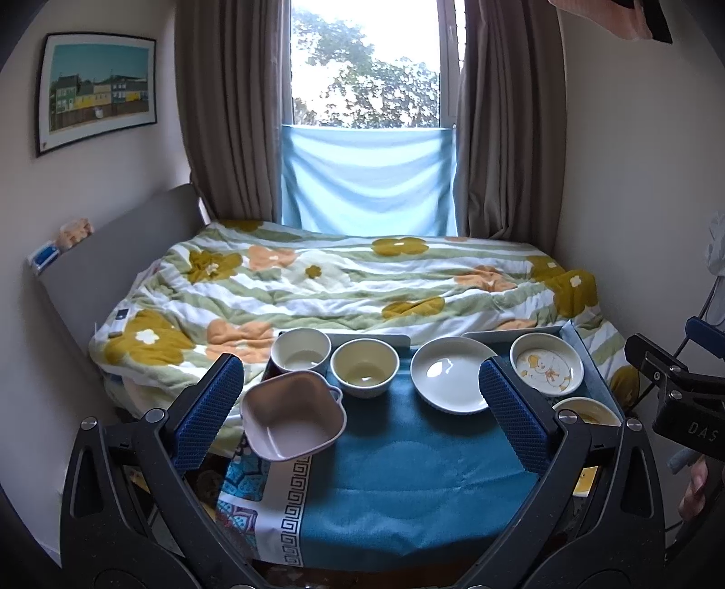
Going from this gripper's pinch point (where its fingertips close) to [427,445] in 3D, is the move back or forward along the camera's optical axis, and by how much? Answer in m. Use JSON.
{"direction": "forward", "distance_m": 0.261}

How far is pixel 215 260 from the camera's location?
1250 millimetres

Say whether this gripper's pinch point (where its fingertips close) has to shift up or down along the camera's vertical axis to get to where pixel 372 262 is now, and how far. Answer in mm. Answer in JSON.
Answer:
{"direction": "up", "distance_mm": 115}

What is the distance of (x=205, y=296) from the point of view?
99.5 cm

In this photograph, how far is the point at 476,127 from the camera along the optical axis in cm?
132.1

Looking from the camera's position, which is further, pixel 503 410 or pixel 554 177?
pixel 554 177

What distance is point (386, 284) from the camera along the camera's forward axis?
117.9cm

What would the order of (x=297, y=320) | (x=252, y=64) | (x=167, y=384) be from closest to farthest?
(x=167, y=384), (x=297, y=320), (x=252, y=64)

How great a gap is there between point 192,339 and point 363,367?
2.228 feet

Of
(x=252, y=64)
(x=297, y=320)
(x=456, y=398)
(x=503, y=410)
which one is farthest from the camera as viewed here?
(x=252, y=64)

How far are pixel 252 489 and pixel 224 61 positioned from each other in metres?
1.962

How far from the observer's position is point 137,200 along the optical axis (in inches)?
41.94

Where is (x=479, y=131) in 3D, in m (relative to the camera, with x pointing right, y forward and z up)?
(0.668, 1.335, 0.845)

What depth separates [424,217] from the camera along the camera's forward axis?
1.717 m

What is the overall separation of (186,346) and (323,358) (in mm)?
545

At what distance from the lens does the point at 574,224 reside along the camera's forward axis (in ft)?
4.237

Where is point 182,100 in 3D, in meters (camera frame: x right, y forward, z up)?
(-1.161, 1.240, 1.152)

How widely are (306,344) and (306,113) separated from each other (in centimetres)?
150.9

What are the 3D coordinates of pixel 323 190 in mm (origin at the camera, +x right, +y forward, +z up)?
(-240, 1639, 544)

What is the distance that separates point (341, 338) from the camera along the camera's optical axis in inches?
23.66

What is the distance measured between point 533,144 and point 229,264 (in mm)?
1805

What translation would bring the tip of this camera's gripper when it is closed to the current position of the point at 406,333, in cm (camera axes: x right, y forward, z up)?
(14.0, 74.7, -13.9)

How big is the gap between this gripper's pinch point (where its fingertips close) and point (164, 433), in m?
0.094

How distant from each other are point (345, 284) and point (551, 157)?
141.3 centimetres

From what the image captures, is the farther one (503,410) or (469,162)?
(469,162)

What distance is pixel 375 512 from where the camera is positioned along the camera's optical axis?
0.977 ft

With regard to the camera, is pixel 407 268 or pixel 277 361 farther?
pixel 407 268
